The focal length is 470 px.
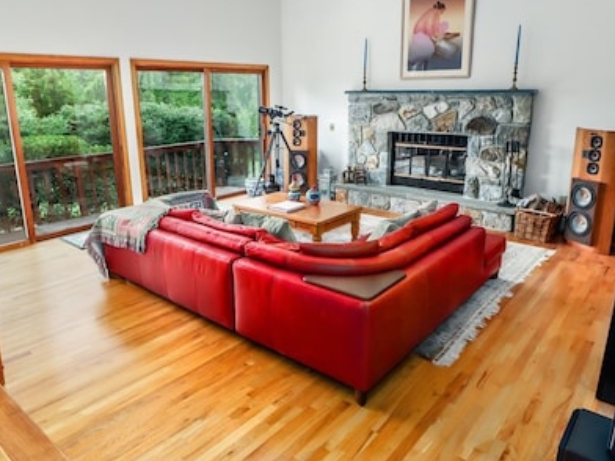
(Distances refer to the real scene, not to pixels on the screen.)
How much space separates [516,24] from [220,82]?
12.7 ft

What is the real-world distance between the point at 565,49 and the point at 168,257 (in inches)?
179

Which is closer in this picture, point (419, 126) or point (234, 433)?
point (234, 433)

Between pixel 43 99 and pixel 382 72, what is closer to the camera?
pixel 43 99

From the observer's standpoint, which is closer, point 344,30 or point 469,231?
point 469,231

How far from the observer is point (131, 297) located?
3650 mm

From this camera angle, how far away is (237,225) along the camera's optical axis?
127 inches

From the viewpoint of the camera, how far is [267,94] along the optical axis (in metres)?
7.24

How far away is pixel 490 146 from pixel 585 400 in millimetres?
3586

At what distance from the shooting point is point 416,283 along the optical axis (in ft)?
8.52

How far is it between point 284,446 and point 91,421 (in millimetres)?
977

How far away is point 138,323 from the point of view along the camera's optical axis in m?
3.25

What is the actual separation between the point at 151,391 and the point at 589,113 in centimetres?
492

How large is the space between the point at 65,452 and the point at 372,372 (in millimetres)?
1480

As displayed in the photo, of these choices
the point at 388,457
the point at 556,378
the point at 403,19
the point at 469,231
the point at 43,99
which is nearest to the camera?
the point at 388,457

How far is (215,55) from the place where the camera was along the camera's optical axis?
20.7 feet

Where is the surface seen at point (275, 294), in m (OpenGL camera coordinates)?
(-0.18, -0.35, -2.61)

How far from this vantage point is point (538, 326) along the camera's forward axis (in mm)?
3240

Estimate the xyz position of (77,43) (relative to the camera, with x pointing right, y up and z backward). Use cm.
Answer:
(-248, 203, -487)

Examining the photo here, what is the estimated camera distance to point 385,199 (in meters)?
6.20

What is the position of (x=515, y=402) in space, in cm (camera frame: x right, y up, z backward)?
(107, -88, -249)

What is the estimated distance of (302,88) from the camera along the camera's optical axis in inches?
283

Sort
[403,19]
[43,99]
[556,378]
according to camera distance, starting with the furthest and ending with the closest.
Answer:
1. [403,19]
2. [43,99]
3. [556,378]
